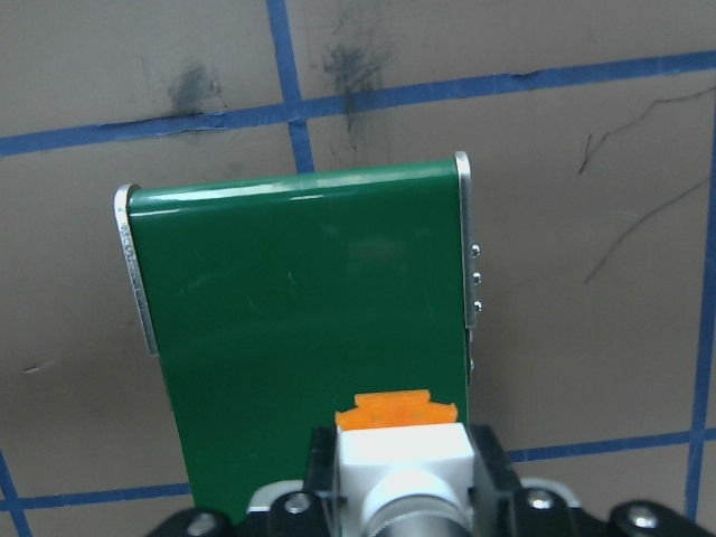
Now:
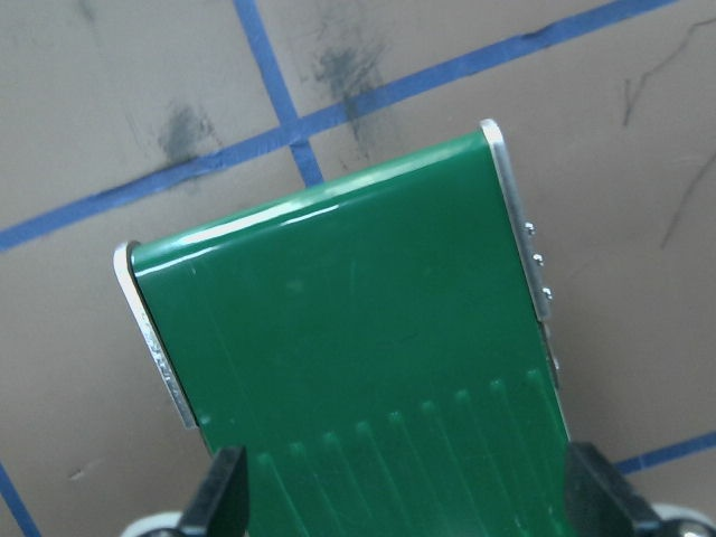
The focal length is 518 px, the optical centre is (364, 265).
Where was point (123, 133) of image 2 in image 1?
[137, 75]
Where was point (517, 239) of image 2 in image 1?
[463, 259]
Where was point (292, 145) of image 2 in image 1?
[290, 123]
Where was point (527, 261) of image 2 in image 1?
[467, 278]
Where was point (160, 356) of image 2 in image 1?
[140, 290]
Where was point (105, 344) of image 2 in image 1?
[83, 261]
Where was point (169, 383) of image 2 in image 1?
[142, 313]
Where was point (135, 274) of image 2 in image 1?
[131, 214]
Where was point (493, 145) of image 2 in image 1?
[461, 177]
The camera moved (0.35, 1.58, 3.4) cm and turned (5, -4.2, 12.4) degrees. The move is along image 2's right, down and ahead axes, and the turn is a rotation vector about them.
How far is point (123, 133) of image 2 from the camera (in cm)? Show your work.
In image 1: (137, 75)
Lens distortion: small
With the camera's turn undone = (137, 75) rotated by (-5, 4.2, -12.4) degrees = (157, 175)
Disparity in y = 175 - 133 = 42 px
Pixels from centre = 175 - 265 = -90 px
Depth = (focal length × move down - pixels from centre × move ahead) / disparity = (518 × 1.58 - (-90) × 3.4) / 42 = (818.44 - (-306)) / 42 = 1124.44 / 42 = 26.8 cm
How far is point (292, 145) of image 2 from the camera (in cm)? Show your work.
In image 1: (290, 123)
Lens distortion: small
With the camera's turn undone = (290, 123) rotated by (-5, 4.2, -12.4) degrees = (306, 186)
Disparity in y = 186 - 145 = 41 px
Pixels from centre = 186 - 265 = -79 px
Depth = (focal length × move down - pixels from centre × move ahead) / disparity = (518 × 1.58 - (-79) × 3.4) / 41 = (818.44 - (-268.6)) / 41 = 1087.04 / 41 = 26.5 cm
